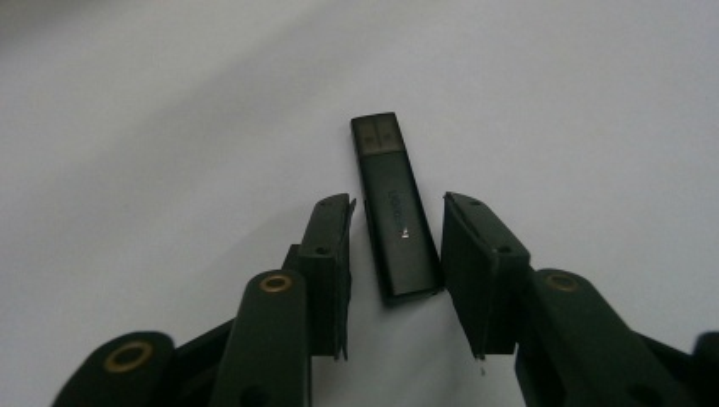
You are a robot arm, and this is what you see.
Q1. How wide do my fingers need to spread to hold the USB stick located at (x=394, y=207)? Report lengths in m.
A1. 0.017 meters.

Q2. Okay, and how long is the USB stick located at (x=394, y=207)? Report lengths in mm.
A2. 62 millimeters.

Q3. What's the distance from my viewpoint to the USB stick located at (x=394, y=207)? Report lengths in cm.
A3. 11.2 centimeters.

